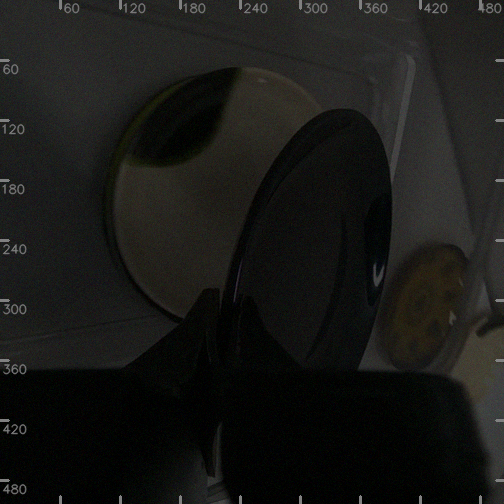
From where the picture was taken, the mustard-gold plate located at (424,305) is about 18.4 inches away.
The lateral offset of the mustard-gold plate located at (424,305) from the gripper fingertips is 8.2 inches right.
